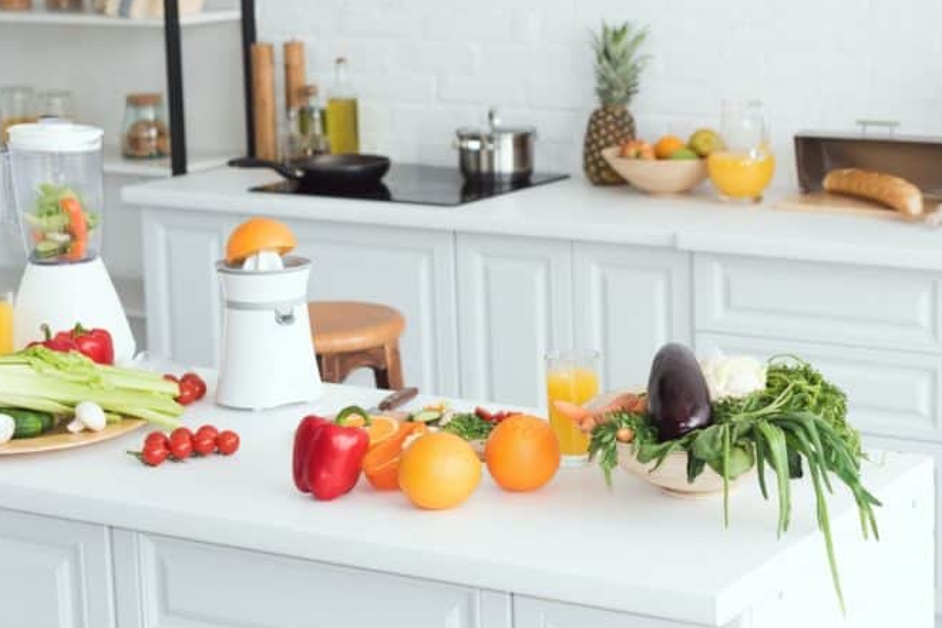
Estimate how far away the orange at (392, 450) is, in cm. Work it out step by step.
Opposite edges: (406, 419), (374, 489)
Physical size ~ 10.4 cm
Size in the image = sqrt((406 - 374)**2 + (489 - 419)**2) = 77 px
Focal length ~ 2010 px
Depth = focal length * physical size / size in the image = 2010 * 10.4 / 77 = 271.5 cm
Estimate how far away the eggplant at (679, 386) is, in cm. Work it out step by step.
Opposite edges: (678, 343), (678, 438)
Physical size ~ 12.1 cm
Size in the image = 438 - 343 = 95 px
Depth = focal length * physical size / size in the image = 2010 * 12.1 / 95 = 256.0 cm
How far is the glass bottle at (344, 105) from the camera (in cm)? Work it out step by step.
Opposite edges: (342, 57), (342, 154)
Physical size ~ 27.3 cm
Size in the image = 154 - 57 = 97 px
Depth = focal length * physical size / size in the image = 2010 * 27.3 / 97 = 565.7 cm
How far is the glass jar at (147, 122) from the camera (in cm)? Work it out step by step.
Opposite edges: (144, 92), (144, 160)
Physical size ~ 19.3 cm
Size in the image = 160 - 92 = 68 px
Depth = focal length * physical size / size in the image = 2010 * 19.3 / 68 = 570.5 cm
